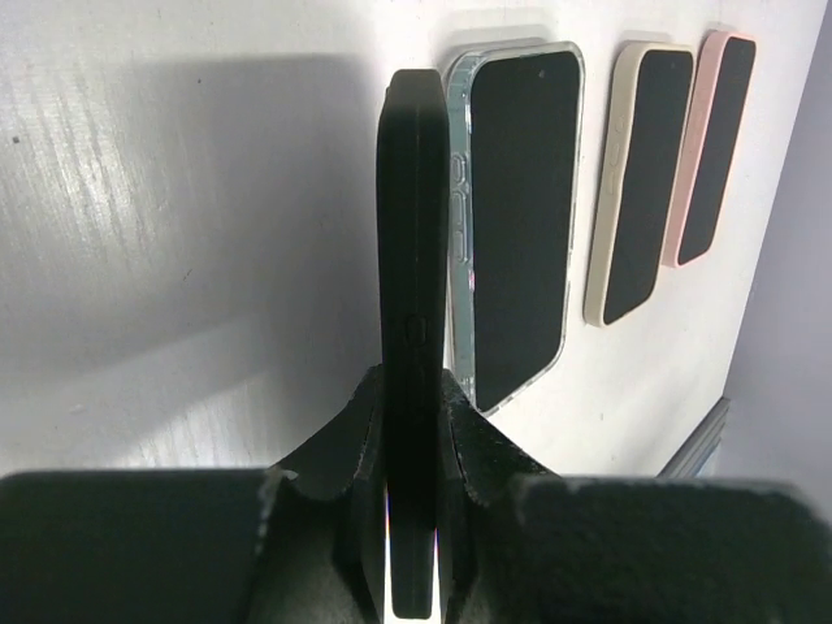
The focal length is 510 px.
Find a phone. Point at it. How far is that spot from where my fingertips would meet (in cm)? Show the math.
Where the fingertips would meet: pixel (413, 378), depth ≈ 14.9 cm
Phone: pixel (515, 98), depth ≈ 18.3 cm
Forward = object depth - fingertip depth = 18.3 - 14.9 = 3.4 cm
Right of the fingertips ≈ 3.6 cm
Down from the fingertips ≈ -9.7 cm
Distance = √(forward² + right² + down²) = √(3.4² + 3.6² + (-9.7)²) = 10.9 cm
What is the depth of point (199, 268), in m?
0.129
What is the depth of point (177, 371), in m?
0.133
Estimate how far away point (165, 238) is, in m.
0.121
